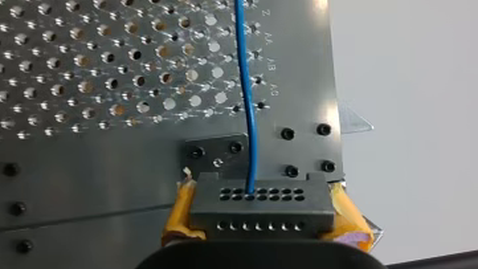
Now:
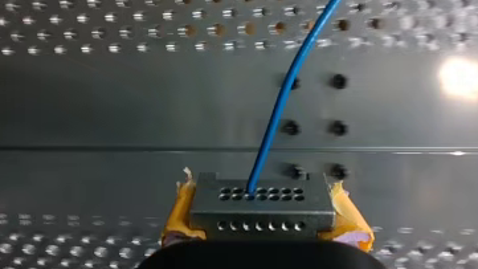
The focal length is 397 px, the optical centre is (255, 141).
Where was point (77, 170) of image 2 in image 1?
out of view
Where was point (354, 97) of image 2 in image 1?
[26, 181]
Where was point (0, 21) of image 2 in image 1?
out of view
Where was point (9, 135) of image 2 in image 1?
out of view
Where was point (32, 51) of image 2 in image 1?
out of view
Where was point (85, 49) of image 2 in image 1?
out of view
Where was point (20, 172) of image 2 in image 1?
out of view
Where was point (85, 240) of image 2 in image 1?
out of view
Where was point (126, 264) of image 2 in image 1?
out of view
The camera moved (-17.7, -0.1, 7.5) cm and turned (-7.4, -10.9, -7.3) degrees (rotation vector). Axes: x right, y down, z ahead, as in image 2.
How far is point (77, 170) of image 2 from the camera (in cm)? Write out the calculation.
Same point in image 1: out of view, so can't triangulate
Depth by eye ≈ 29.1 cm
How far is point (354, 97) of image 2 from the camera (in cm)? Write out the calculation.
Same point in image 1: (26, 181)
Lens distortion: small
Corrected for the turn = (26, 181) rotated by (7.4, 10.9, 7.3) degrees = (118, 106)
Shift in x = 118 - 354 = -236 px
Pixels from centre = 118 - 255 = -137 px
Depth = (focal length * move right - pixels from centre * move ahead) / shift = (397 * (-17.7) - (-137) * 7.5) / (-236) = (-7026.9 - (-1027.5)) / (-236) = -5999.4 / (-236) = 25.4 cm
